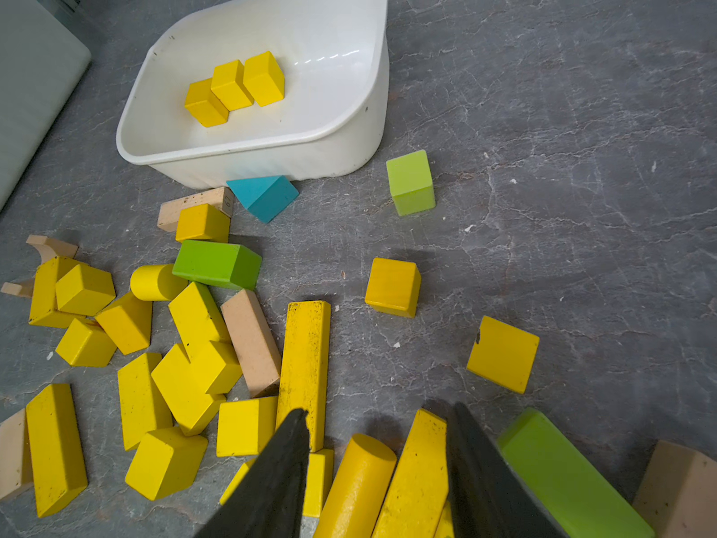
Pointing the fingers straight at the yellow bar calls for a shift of 1 in to the right and 4 in down.
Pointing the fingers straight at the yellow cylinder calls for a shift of 0 in to the left and 4 in down.
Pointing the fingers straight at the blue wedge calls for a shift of 4 in to the left and 1 in up.
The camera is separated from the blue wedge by 10 in.
